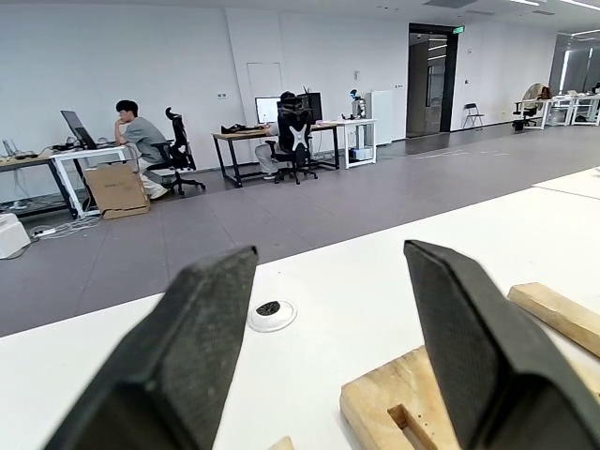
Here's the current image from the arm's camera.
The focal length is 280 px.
**Does the spot at <278, 320> appear closer to the camera than the spot at <424, 435> in this picture?**
no

**What's the camera's distance to the spot at <382, 350>?**
12.1 in

**How far does the camera sit from the spot at <235, 293>?**
3.2 in

**Q: distance between the spot at <235, 293> and the spot at <30, 379>?**
14.9 in

**From the camera, how far is the spot at <37, 335>?**
14.3 in

**Say the depth of the spot at <30, 379>.**
11.7 in

**what depth is the spot at <412, 400> at**
8.2 in

